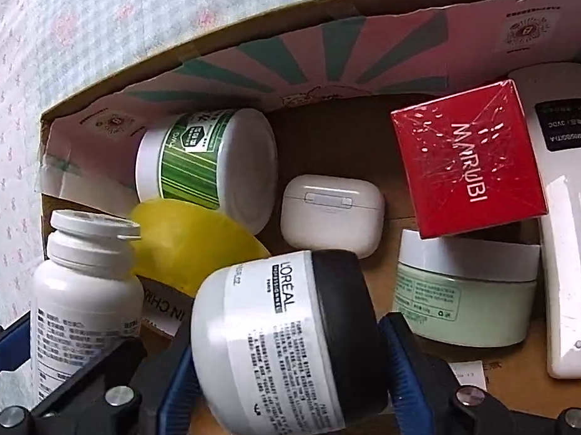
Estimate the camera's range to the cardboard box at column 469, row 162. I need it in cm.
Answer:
10.2 cm
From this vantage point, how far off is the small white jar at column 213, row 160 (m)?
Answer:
0.172 m
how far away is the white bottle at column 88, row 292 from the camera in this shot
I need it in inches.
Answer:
4.8 in
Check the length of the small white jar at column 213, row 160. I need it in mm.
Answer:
77 mm
